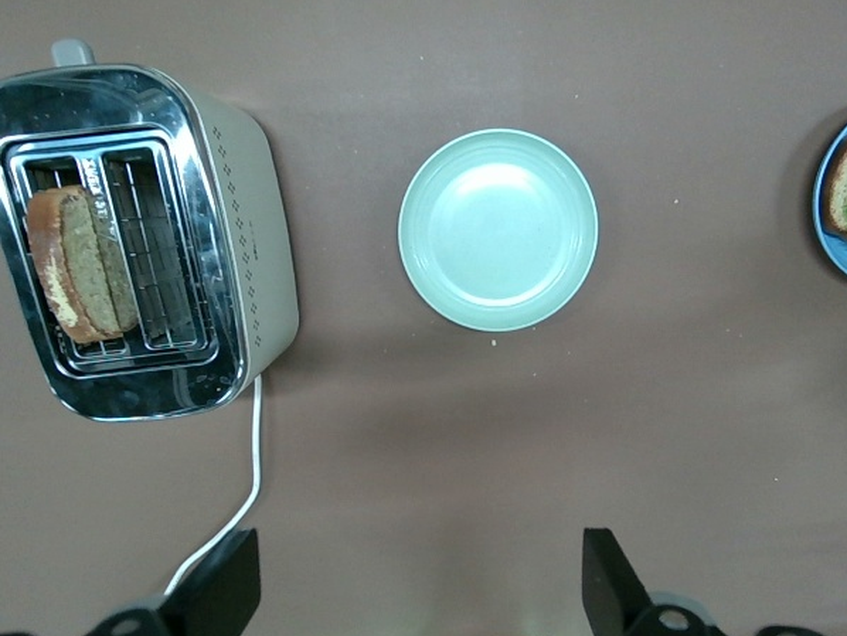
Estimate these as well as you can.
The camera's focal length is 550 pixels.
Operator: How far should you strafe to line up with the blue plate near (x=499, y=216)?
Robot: My estimate is 5.2 centimetres right.
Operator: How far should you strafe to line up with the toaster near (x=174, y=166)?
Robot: My estimate is 18.2 centimetres left.
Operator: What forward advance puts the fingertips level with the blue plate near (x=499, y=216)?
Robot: Around 40.8 centimetres forward.
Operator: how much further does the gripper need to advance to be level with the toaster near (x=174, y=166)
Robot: Estimated 22.0 centimetres.
